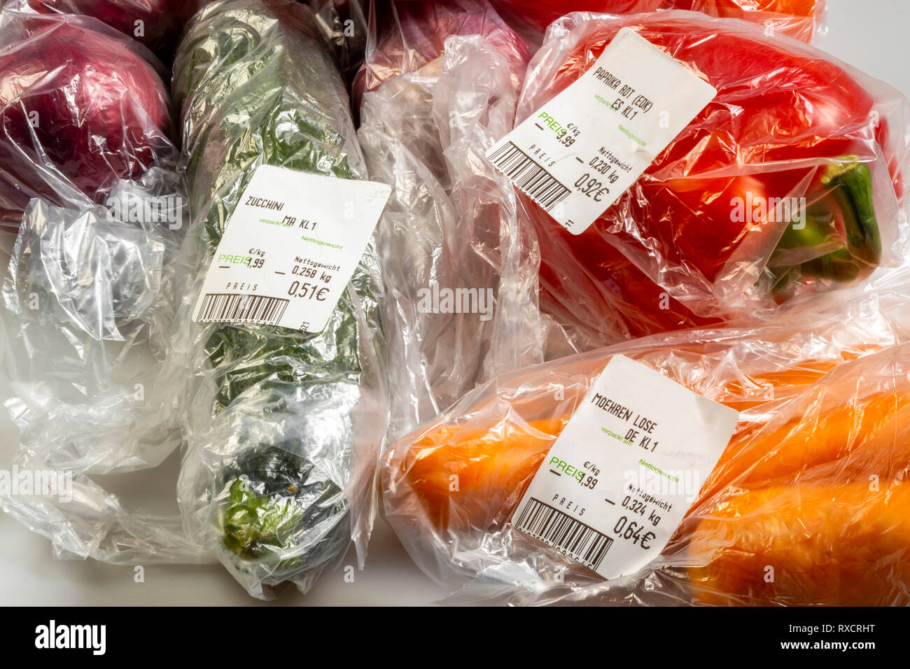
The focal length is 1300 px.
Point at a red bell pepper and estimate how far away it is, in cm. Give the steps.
Position in the image: (712, 184)
Edge pixels: (540, 282), (873, 102)
Size in the image = sqrt((873 - 540)^2 + (282 - 102)^2) = 379 px
Actual size: about 11.1 cm
Distance = focal length * actual size / size in the image = 1300 * 11.1 / 379 = 38.1 cm
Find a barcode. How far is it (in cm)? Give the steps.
Position in the image: (564, 532)
Edge pixels: (521, 511), (605, 554)
Size in the image = sqrt((605 - 521)^2 + (554 - 511)^2) = 94 px
Actual size: about 2.6 cm
Distance = focal length * actual size / size in the image = 1300 * 2.6 / 94 = 36.0 cm
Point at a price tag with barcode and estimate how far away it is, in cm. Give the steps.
Position in the image: (601, 130)
Edge pixels: (525, 194), (682, 64)
Size in the image = sqrt((682 - 525)^2 + (194 - 64)^2) = 204 px
Actual size: about 6.1 cm
Distance = focal length * actual size / size in the image = 1300 * 6.1 / 204 = 38.9 cm
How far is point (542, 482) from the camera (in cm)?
35.7
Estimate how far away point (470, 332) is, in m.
0.41
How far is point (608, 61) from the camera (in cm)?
39.9
